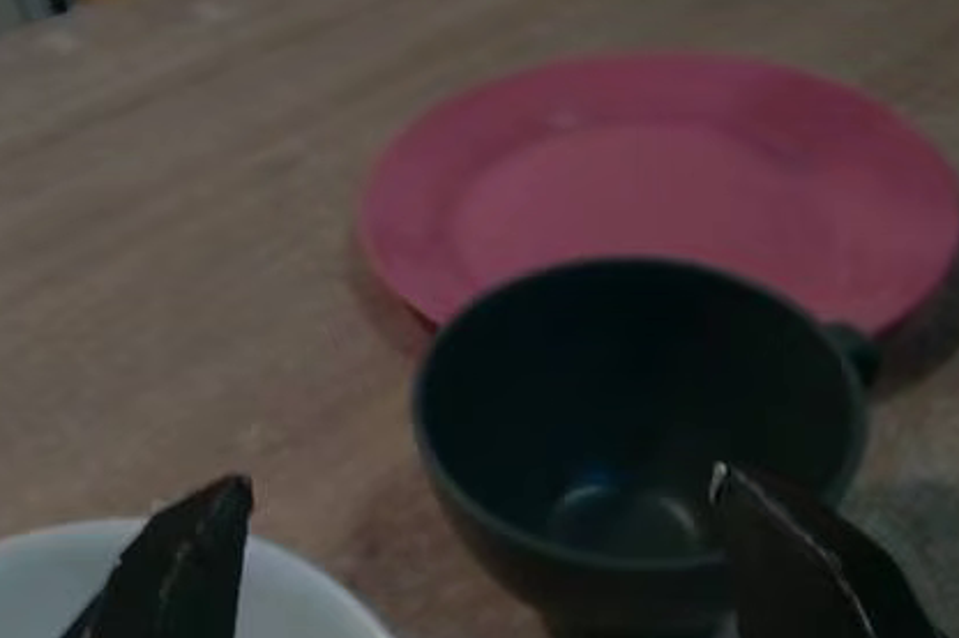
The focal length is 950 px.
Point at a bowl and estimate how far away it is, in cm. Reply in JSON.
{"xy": [579, 468], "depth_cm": 24.5}
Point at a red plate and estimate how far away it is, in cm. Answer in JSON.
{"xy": [745, 166], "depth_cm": 38.0}
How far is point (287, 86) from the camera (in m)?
0.49
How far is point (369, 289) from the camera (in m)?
0.35
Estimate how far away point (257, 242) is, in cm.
38.3
